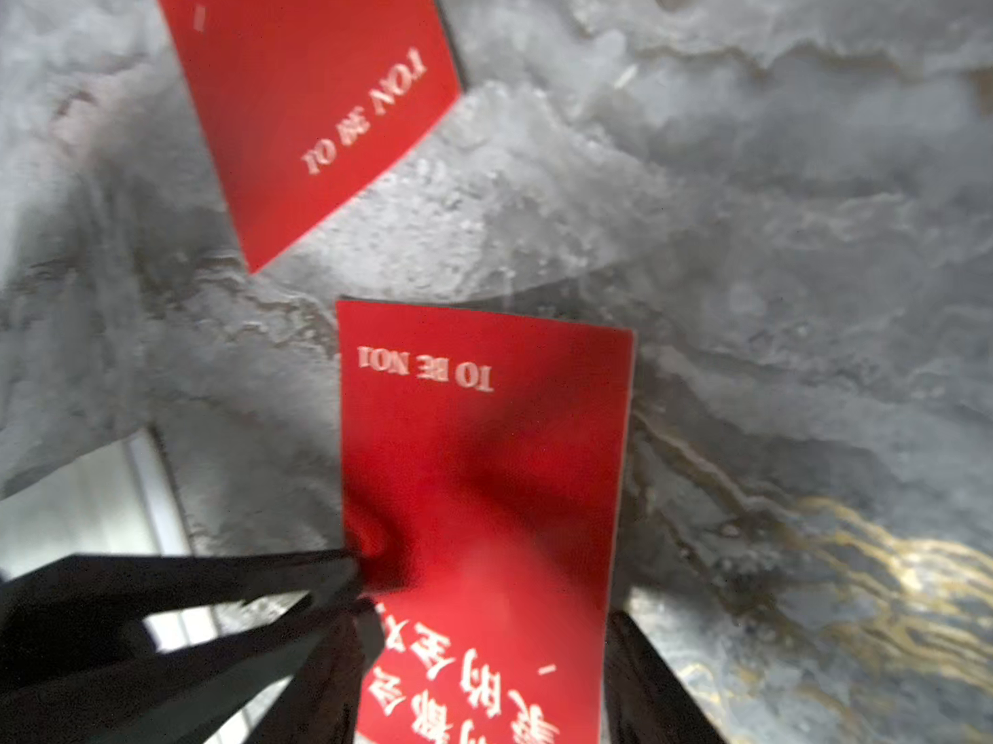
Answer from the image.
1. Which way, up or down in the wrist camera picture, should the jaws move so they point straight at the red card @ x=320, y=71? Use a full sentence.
The gripper, to aim squarely at the red card @ x=320, y=71, must move in the image up.
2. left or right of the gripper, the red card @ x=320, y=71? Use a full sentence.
From the hand's current position, the red card @ x=320, y=71 is to the left.
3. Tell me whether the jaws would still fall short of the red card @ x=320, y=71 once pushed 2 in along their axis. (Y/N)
Y
